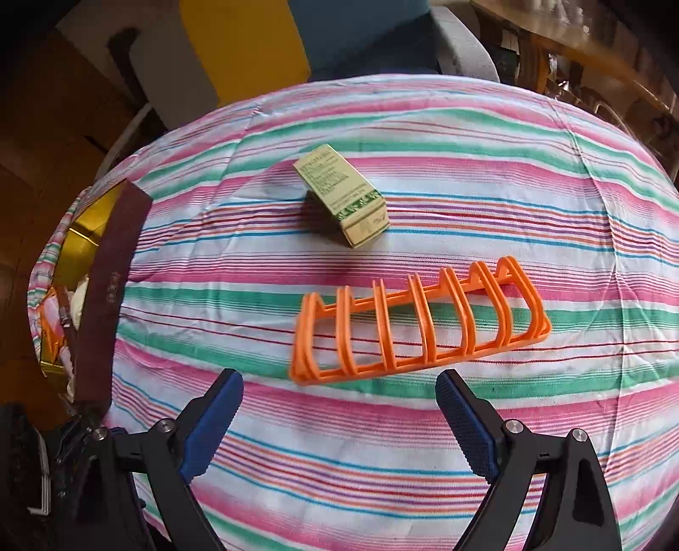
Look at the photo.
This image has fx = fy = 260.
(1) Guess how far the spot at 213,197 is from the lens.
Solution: 21.9 cm
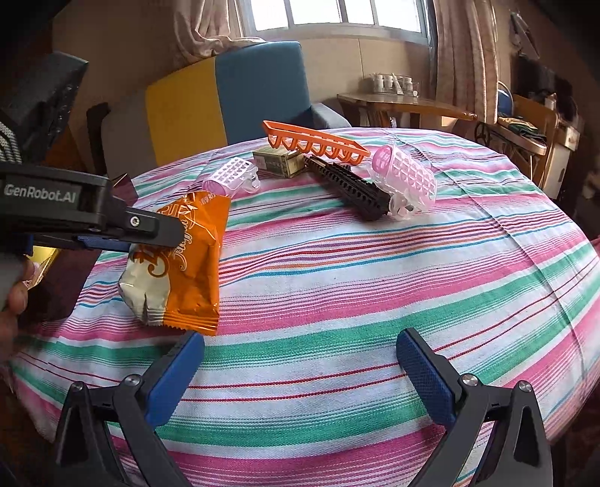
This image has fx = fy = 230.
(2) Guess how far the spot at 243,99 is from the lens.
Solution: 76.3 cm
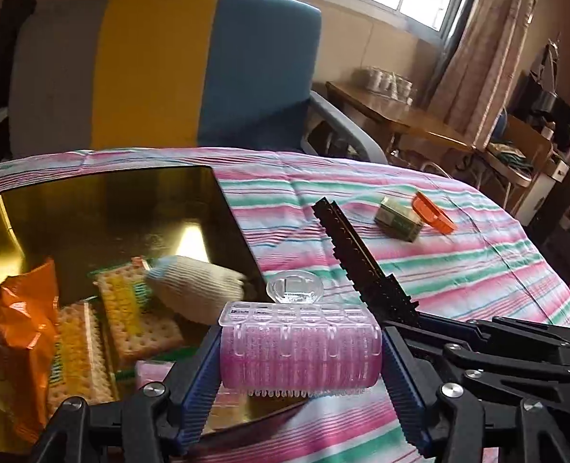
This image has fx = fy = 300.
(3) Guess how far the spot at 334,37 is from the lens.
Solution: 112.8 cm
